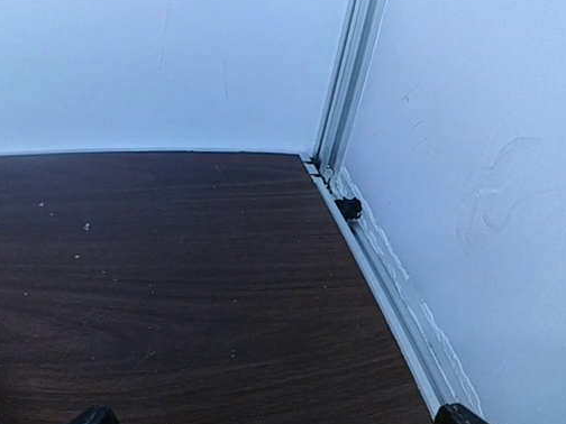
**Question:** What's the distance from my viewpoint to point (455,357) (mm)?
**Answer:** Somewhere near 271 mm.

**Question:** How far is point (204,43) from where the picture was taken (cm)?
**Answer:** Maybe 37.8 cm.

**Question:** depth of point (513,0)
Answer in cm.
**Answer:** 20.9 cm.

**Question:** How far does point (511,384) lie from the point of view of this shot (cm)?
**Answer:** I'd say 21.2 cm.

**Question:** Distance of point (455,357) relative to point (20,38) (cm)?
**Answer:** Around 51.8 cm.

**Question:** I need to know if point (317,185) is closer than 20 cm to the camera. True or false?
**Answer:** false

